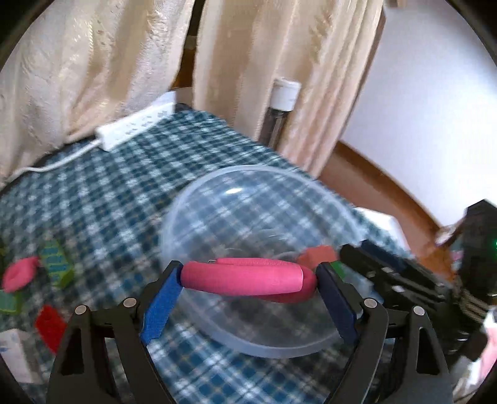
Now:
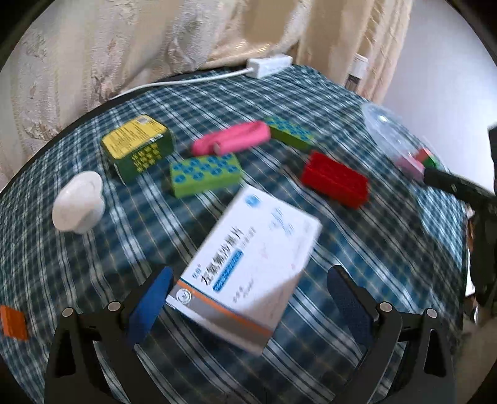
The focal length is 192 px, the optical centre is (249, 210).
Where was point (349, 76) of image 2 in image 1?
[270, 110]
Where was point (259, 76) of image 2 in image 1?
[109, 147]
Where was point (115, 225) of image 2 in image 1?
out of view
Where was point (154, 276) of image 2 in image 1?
on the gripper
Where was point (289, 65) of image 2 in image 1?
[168, 115]
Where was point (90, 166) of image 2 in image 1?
out of view
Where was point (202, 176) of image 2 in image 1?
out of view
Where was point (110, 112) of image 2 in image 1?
[2, 202]
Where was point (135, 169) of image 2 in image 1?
out of view
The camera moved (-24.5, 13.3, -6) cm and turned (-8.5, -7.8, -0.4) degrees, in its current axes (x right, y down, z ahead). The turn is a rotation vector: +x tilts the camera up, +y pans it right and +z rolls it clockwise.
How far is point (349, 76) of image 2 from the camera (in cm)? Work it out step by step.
In image 1: (270, 110)
Lens distortion: too large to triangulate
Estimated depth ≈ 53.0 cm
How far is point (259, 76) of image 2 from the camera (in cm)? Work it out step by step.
In image 1: (109, 147)
Lens distortion: too large to triangulate
Estimated depth ≈ 34.3 cm
